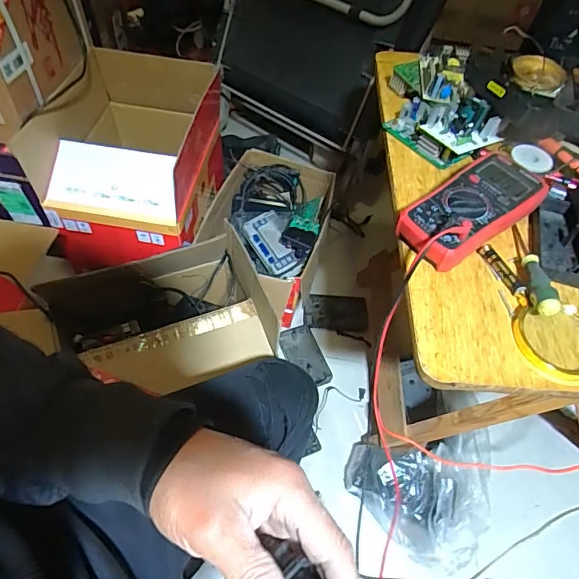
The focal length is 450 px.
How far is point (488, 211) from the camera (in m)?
0.522
